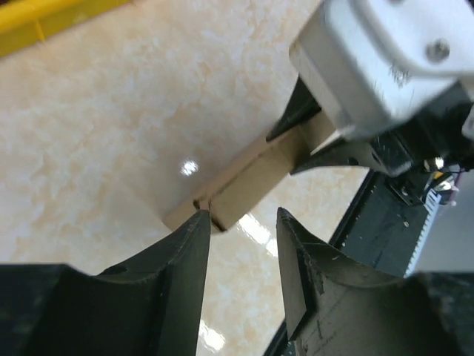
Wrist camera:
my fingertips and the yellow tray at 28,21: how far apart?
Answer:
Around 27.2 cm, I'd say.
